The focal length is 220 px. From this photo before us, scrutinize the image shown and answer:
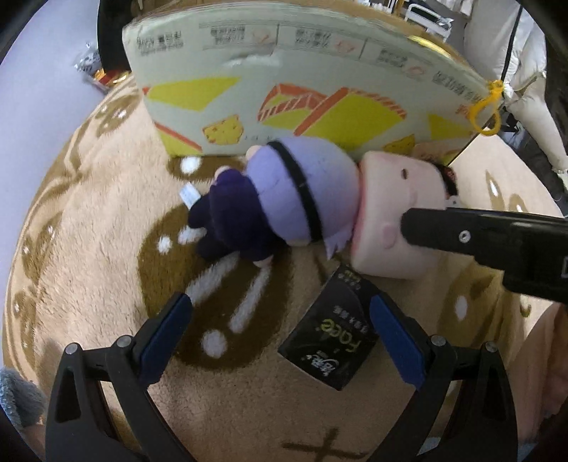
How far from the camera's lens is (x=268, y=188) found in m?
0.11

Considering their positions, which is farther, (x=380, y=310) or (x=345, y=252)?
(x=345, y=252)

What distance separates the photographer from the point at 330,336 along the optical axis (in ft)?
0.34

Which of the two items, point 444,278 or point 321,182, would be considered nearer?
point 321,182

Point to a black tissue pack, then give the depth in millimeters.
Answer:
(330, 337), 105 millimeters

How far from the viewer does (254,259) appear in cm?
12.9

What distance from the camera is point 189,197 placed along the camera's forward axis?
0.14 metres

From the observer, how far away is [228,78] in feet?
0.30

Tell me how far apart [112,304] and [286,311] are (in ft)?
0.41

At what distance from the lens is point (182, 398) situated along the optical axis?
3.99 inches

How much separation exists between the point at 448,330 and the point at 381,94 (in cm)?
17.9

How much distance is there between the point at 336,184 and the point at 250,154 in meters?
0.06

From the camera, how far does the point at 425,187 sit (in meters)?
0.10

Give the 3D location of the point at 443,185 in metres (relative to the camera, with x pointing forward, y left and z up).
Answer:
(0.102, -0.097, 0.028)

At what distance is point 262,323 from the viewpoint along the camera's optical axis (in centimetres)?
12.5

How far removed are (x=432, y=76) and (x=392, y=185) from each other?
7.2cm

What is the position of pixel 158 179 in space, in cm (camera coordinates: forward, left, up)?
(14.7, 9.4, 4.1)
